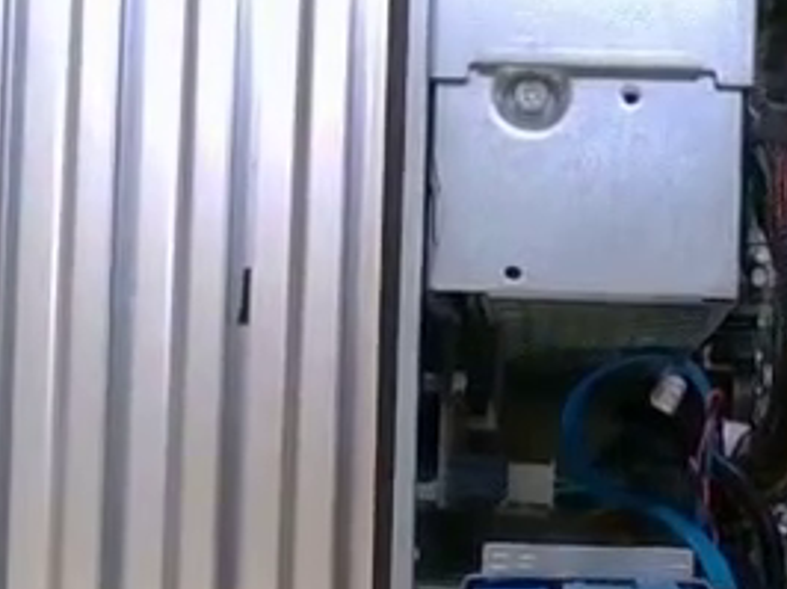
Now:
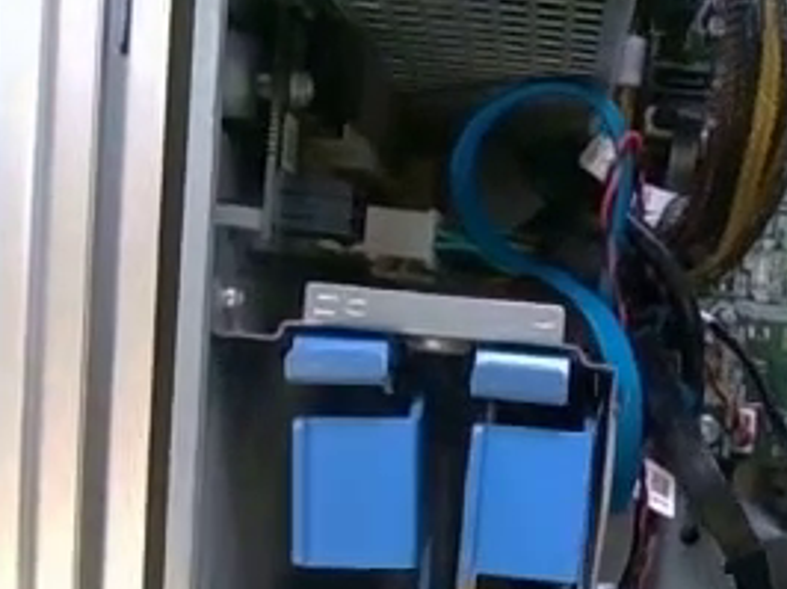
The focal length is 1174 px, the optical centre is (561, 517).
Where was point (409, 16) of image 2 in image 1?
[544, 321]
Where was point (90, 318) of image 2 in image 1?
[218, 552]
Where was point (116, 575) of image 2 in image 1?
out of view
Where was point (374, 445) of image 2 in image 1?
out of view
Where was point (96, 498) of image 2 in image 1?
out of view
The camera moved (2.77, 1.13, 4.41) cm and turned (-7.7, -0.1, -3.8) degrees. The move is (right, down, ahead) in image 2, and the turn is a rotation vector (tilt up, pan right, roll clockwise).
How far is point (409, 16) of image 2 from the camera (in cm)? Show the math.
In image 1: (544, 321)
Lens distortion: small
With the camera's turn undone = (544, 321) rotated by (7.7, 0.1, 3.8) degrees = (564, 154)
Parallax in x = 564 − 409 = 155 px
Pixels from centre = 564 − 561 = 3 px
Depth = (focal length × move right − pixels from centre × move ahead) ÷ parallax = (1174 × 2.77 − 3 × 4.41) ÷ 155 = (3251.98 − 13.23) ÷ 155 = 3238.75 ÷ 155 = 20.9 cm
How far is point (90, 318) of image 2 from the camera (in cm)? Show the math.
In image 1: (218, 552)
Lens distortion: small
With the camera's turn undone = (218, 552) rotated by (7.7, 0.1, 3.8) degrees = (222, 371)
Parallax in x = 222 − 90 = 132 px
Pixels from centre = 222 − 561 = -339 px
Depth = (focal length × move right − pixels from centre × move ahead) ÷ parallax = (1174 × 2.77 − (-339) × 4.41) ÷ 132 = (3251.98 − (-1494.99)) ÷ 132 = 4746.97 ÷ 132 = 36.0 cm
